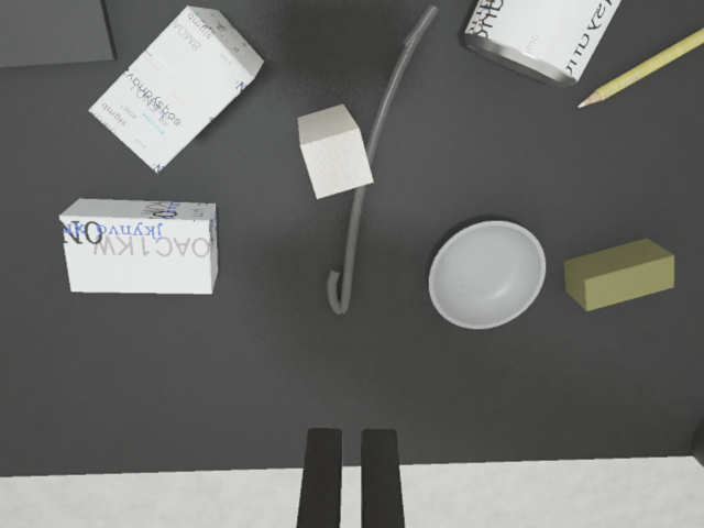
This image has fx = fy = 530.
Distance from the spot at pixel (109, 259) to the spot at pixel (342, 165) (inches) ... 6.1
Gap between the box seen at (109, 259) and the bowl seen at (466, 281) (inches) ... 5.5
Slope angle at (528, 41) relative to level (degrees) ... 22
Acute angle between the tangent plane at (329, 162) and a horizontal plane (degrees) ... 0
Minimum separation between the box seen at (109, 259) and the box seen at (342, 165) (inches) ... 2.6
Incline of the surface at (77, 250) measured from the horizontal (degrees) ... 0
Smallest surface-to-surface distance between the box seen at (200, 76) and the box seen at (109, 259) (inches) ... 1.8
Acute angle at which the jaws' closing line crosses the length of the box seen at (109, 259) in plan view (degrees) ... 4
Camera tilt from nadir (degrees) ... 25
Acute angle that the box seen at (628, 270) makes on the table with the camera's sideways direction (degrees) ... 14
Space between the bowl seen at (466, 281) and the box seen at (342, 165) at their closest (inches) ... 3.3
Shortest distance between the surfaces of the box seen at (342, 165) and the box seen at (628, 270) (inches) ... 6.9
